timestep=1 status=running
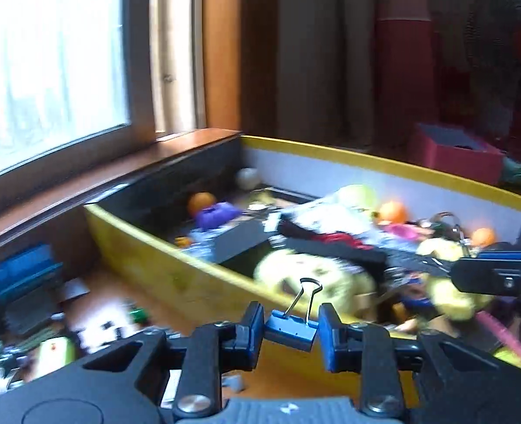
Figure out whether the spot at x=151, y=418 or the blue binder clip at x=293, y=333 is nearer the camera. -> The spot at x=151, y=418 is closer.
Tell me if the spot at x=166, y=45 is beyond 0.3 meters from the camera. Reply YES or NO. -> YES
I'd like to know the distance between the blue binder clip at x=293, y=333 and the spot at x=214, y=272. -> roughly 0.117 meters
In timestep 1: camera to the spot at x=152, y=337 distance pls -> 0.091 meters or so.
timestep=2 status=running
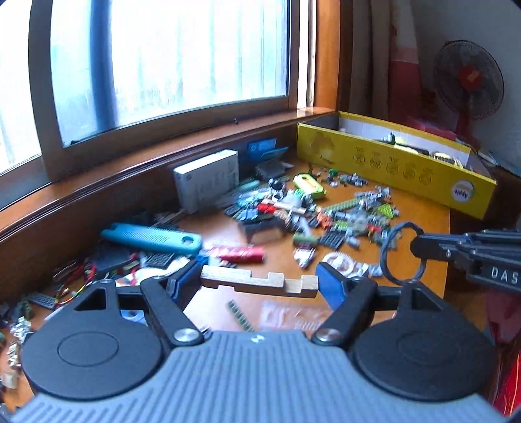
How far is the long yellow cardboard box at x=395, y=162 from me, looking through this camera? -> I'd estimate 0.461 meters.
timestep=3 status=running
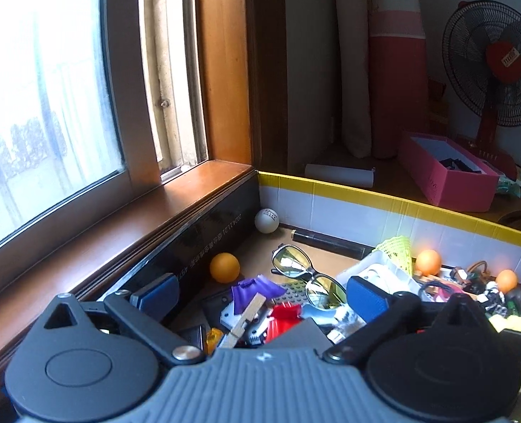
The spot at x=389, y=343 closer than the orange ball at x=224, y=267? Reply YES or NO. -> YES
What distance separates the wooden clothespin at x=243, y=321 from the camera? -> That's 0.255 meters.
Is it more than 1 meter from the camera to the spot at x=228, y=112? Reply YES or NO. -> NO
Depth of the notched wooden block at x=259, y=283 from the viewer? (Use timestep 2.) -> Roughly 0.138 meters from the viewpoint.
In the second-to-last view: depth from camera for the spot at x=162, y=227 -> I'd estimate 0.355 meters.
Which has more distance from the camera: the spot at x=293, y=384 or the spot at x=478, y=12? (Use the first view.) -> The spot at x=478, y=12 is further.
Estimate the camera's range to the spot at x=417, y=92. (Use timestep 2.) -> Estimated at 0.890 meters.
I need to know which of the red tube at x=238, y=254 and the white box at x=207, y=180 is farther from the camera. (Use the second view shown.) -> I think the white box.
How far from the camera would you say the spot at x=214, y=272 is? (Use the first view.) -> Approximately 0.241 meters.
